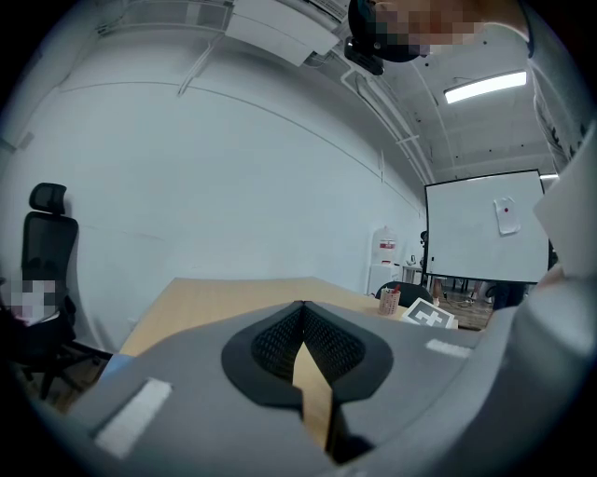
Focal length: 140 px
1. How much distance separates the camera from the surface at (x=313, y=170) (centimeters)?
approximately 114.3 centimeters
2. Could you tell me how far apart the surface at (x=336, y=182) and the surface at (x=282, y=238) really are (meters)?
approximately 0.778 meters
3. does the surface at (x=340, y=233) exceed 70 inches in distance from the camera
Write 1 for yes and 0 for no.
0
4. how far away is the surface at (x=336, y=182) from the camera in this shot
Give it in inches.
approximately 50.8 inches
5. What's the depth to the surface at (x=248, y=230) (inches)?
approximately 34.0 inches
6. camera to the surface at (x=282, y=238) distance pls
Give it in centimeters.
approximately 99.0 centimeters
